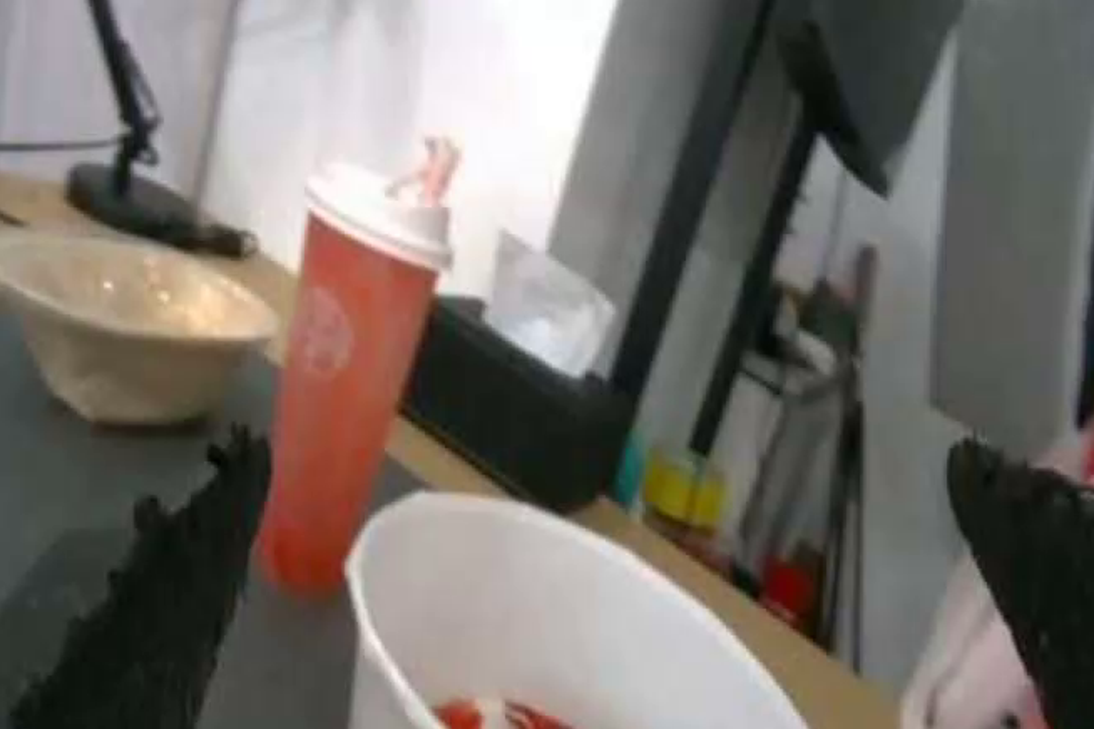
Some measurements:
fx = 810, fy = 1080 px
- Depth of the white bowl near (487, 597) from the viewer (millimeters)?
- 471 mm
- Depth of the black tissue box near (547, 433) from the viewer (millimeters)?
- 762 mm
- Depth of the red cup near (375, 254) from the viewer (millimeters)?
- 443 mm
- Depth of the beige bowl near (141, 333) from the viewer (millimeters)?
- 518 mm
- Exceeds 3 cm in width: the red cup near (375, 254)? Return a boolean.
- true
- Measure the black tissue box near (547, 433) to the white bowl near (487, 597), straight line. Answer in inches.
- 11.9 in
